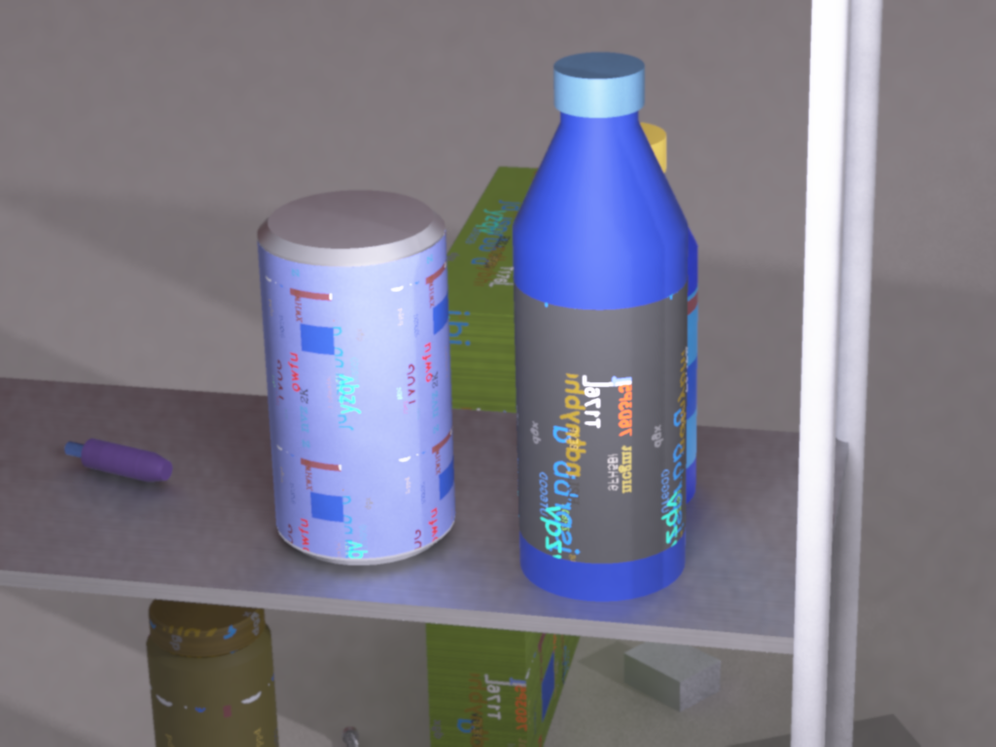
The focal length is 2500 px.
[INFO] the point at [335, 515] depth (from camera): 0.885 meters
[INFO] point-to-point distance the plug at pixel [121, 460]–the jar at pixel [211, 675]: 0.269 meters
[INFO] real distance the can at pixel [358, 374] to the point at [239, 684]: 0.389 meters
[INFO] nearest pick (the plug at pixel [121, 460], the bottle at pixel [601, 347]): the bottle
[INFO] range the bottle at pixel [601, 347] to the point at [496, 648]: 0.487 meters
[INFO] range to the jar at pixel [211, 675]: 1.204 meters
